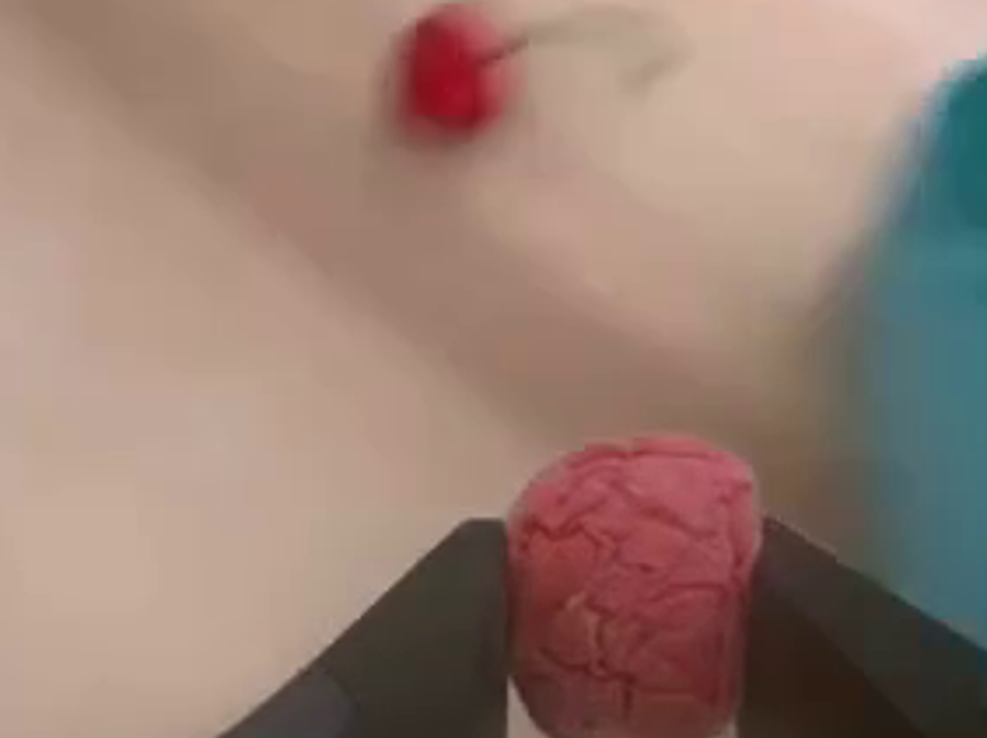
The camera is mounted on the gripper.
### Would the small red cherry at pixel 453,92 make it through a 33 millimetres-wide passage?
yep

